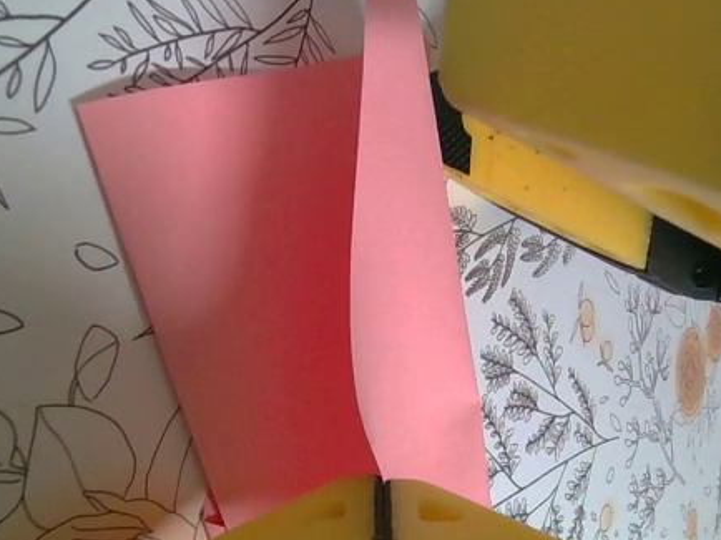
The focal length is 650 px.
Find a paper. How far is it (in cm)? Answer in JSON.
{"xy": [291, 170], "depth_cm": 10.6}
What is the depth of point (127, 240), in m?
0.092
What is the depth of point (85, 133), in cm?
8.8
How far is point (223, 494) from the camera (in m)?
0.102
